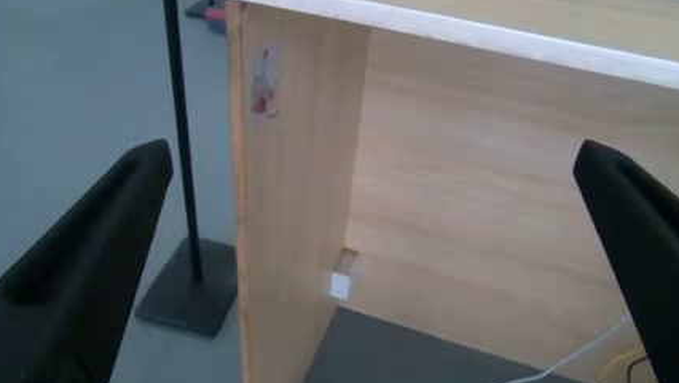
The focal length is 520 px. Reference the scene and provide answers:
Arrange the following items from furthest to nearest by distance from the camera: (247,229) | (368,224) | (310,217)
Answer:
1. (368,224)
2. (310,217)
3. (247,229)

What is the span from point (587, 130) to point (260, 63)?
0.618 m

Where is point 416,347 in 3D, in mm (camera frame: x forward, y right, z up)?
(1248, 185, -374)

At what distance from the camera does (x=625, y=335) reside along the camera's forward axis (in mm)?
1095

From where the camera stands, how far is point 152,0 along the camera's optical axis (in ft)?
8.364

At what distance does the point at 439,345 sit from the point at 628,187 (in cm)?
121.3

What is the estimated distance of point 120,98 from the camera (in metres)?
1.968

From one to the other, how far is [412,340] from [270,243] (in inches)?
26.80

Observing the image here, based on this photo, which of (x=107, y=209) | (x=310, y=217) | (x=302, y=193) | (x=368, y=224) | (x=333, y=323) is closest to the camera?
(x=107, y=209)

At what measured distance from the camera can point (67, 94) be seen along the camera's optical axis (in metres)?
1.969

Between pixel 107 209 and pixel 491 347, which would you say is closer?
pixel 107 209

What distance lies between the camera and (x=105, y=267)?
0.092m

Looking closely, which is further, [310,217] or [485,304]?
[485,304]

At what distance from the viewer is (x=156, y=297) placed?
1.292 meters

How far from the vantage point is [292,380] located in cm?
106.0

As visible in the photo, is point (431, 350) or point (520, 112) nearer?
point (520, 112)

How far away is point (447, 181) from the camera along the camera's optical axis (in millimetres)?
1023

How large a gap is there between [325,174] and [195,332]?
0.599 meters

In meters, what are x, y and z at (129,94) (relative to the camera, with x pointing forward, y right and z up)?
(1.987, -0.811, 0.371)

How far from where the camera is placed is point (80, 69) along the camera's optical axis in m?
2.094

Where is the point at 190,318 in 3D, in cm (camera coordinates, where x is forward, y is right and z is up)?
(125.6, -36.0, -30.8)

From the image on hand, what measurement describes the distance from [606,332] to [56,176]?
5.323ft

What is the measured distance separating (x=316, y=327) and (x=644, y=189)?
1.081 m
